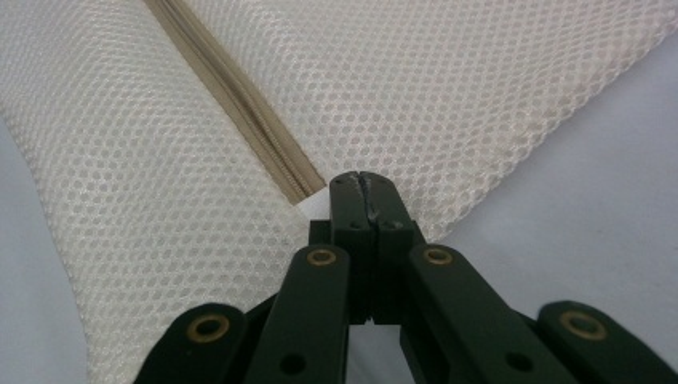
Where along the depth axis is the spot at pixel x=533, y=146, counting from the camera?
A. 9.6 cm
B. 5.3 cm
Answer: A. 9.6 cm
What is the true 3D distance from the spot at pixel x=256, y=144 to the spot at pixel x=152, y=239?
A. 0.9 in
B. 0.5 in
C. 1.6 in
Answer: C. 1.6 in
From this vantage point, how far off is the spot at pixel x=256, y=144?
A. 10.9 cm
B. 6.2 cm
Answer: A. 10.9 cm
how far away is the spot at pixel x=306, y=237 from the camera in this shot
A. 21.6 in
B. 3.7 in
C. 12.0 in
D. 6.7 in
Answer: B. 3.7 in
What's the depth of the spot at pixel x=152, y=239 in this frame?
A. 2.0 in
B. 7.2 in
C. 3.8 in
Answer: C. 3.8 in
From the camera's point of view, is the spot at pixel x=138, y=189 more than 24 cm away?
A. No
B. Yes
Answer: A. No
